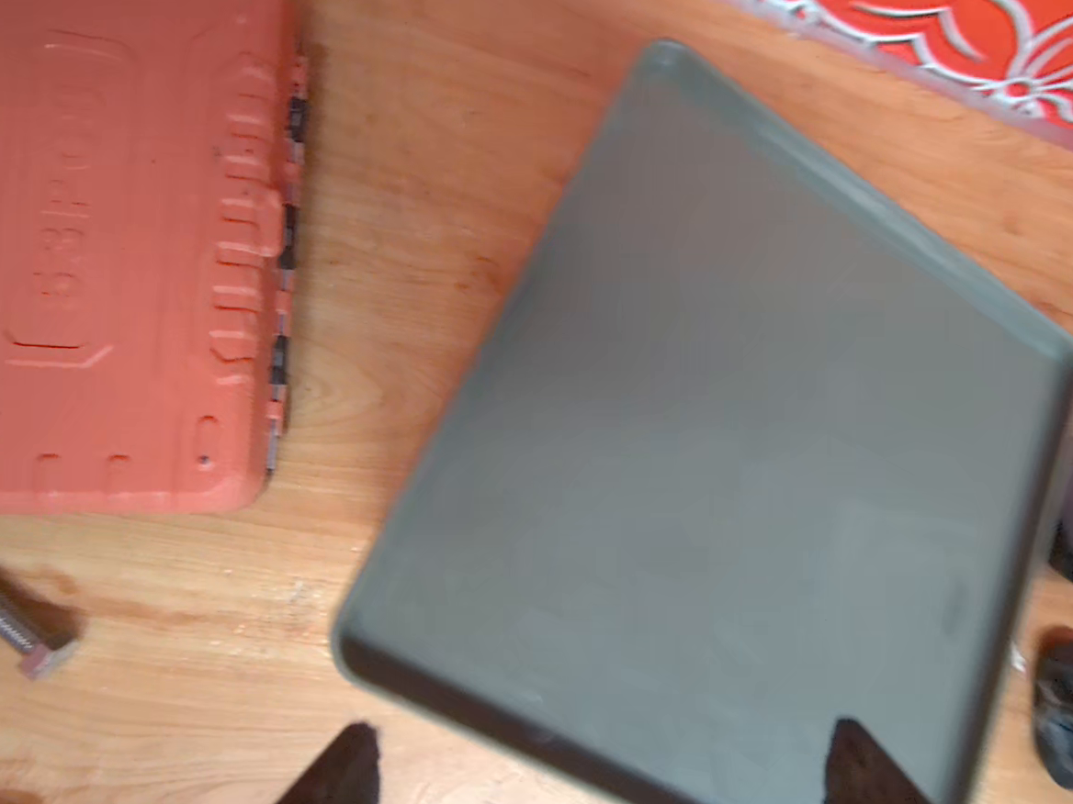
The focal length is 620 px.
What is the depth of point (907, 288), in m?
0.223
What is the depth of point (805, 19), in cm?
49.9
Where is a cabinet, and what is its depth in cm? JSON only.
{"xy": [711, 443], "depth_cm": 19.6}
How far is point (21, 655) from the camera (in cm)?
30.4
